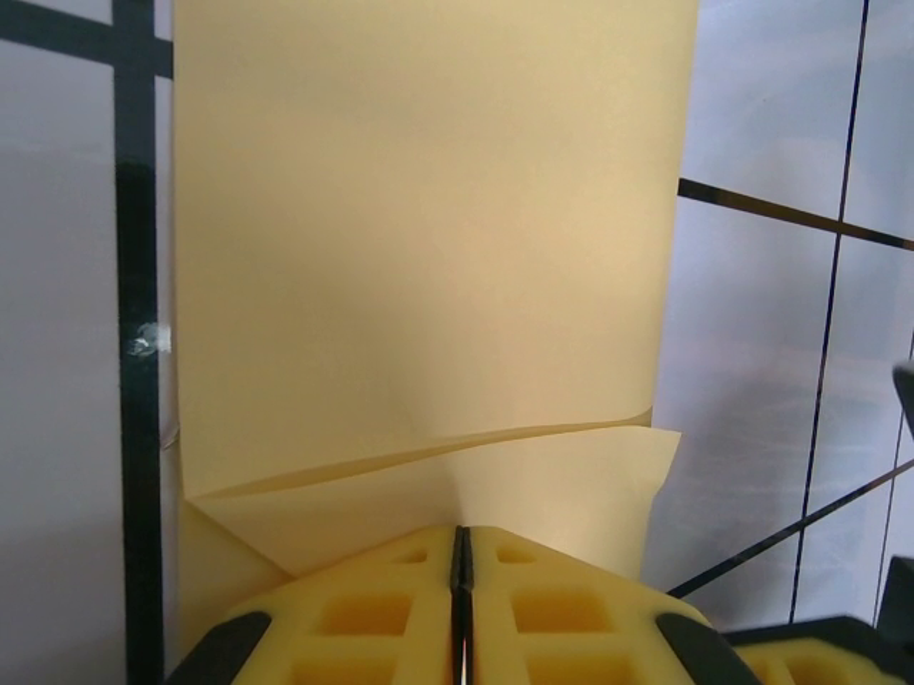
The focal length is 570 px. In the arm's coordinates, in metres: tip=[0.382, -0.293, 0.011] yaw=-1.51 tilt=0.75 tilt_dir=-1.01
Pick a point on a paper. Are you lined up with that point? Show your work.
Paper: at (426, 189)
Going straight down, the gripper lands at: (455, 547)
Gap right in the picture ~ -0.006 m
Gap up in the picture ~ 0.059 m
Picture right, in the arm's axes = (cos(yaw), sin(yaw)) = (cos(-1.51), sin(-1.51)) = (0.061, -0.998)
Picture up, in the arm's axes = (-sin(yaw), cos(yaw)) = (0.998, 0.061)
Move = gap right * picture right + gap up * picture up = -0.006 * (0.061, -0.998) + 0.059 * (0.998, 0.061) = (0.059, 0.010) m
Goal = tip + move = (0.382, -0.293) + (0.059, 0.010) = (0.441, -0.283) m
Length of the move = sqrt(0.059**2 + 0.010**2) = 0.060 m
Lined up (within 0.02 m)? 0.060 >= 0.02, so no
